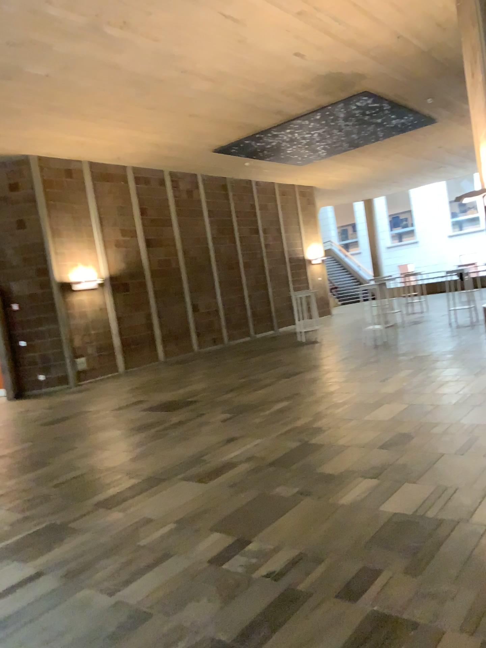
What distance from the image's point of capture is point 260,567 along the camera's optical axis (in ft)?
9.22

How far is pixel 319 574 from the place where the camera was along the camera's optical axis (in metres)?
2.64

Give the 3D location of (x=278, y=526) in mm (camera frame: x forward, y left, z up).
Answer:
(3254, -209, -1238)

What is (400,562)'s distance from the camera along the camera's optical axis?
2.65m

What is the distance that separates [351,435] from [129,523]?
2114 millimetres

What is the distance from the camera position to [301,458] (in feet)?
14.5

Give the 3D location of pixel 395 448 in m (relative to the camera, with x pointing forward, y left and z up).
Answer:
(4.30, -1.21, -1.01)

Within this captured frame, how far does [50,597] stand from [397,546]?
6.03 ft

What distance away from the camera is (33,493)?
14.9ft

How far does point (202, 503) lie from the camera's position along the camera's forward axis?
379 cm

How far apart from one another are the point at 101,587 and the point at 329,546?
123cm

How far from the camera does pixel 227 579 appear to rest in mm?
2736

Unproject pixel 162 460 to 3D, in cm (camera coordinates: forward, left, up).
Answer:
(485, 74, -125)

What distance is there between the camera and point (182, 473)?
14.7ft

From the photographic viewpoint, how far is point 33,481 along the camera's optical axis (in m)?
4.84
